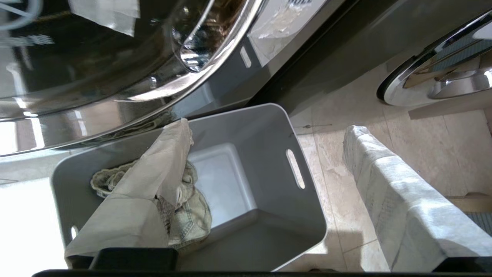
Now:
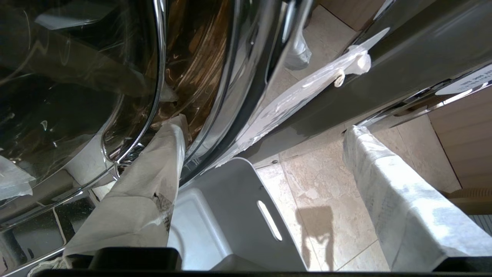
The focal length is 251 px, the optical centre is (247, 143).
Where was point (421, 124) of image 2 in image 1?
[474, 123]
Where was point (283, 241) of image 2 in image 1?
[305, 188]
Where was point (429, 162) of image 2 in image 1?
[478, 163]
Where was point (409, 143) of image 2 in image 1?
[456, 140]
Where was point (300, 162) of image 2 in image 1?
[333, 138]
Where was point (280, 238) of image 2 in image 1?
[303, 186]
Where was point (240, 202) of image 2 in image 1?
[270, 153]
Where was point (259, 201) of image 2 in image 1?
[288, 150]
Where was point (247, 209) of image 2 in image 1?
[276, 160]
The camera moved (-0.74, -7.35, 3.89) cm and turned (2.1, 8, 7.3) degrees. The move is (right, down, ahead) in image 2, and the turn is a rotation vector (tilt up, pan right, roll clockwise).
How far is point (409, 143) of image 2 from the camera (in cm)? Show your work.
Match in image 1: (456, 140)
Lens distortion: small
Corrected for the turn = (456, 140) rotated by (-2.1, -8, -7.3) degrees = (401, 127)
Disparity in y = 127 - 143 = -16 px
Pixels from centre = 127 - 143 = -16 px
Depth = (focal length × move down - pixels from centre × move ahead) / disparity = (251 × (-7.35) - (-16) × 3.89) / (-16) = (-1844.85 - (-62.24)) / (-16) = -1782.61 / (-16) = 111.4 cm
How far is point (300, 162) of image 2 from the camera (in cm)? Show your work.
Match in image 1: (333, 138)
Lens distortion: small
Corrected for the turn = (333, 138) rotated by (-2.1, -8, -7.3) degrees = (295, 139)
Disparity in y = 139 - 162 = -23 px
Pixels from centre = 139 - 143 = -4 px
Depth = (focal length × move down - pixels from centre × move ahead) / disparity = (251 × (-7.35) - (-4) × 3.89) / (-23) = (-1844.85 - (-15.56)) / (-23) = -1829.29 / (-23) = 79.5 cm
